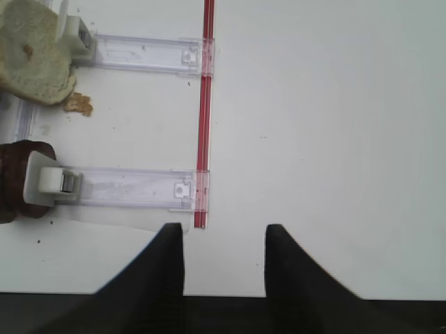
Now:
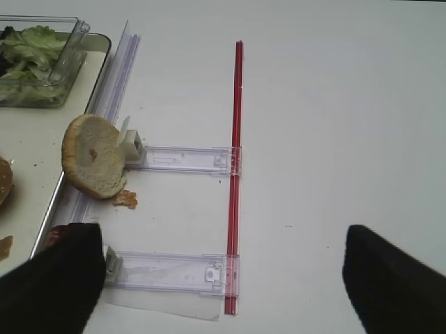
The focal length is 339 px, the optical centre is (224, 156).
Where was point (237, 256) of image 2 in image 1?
[207, 171]
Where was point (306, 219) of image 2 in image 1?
[283, 130]
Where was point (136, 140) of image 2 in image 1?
[82, 29]
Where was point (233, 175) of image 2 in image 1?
[204, 76]
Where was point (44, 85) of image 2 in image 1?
out of view
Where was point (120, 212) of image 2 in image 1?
[73, 120]
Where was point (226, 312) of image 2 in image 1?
[195, 226]
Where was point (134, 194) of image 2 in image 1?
[87, 98]
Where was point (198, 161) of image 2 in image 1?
[162, 57]
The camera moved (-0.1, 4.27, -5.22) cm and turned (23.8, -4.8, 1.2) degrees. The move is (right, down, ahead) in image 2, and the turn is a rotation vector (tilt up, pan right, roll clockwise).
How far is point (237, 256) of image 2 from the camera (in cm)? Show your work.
Match in image 1: (207, 171)
Lens distortion: small
Without the rotation = (207, 171) rotated by (-23.8, 4.8, -1.2) degrees = (238, 324)
Disparity in y = 324 - 256 = 68 px
Pixels from centre = 324 - 156 = 168 px
Depth = (focal length × move down - pixels from centre × move ahead) / disparity = (339 × 4.27 - 168 × (-5.22)) / 68 = (1447.53 - (-876.96)) / 68 = 2324.49 / 68 = 34.2 cm
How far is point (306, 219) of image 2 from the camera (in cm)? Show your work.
Match in image 1: (283, 130)
Lens distortion: small
Without the rotation = (283, 130) rotated by (-23.8, 4.8, -1.2) degrees = (318, 275)
Disparity in y = 275 - 219 = 56 px
Pixels from centre = 275 - 156 = 119 px
Depth = (focal length × move down - pixels from centre × move ahead) / disparity = (339 × 4.27 - 119 × (-5.22)) / 56 = (1447.53 - (-621.18)) / 56 = 2068.71 / 56 = 36.9 cm
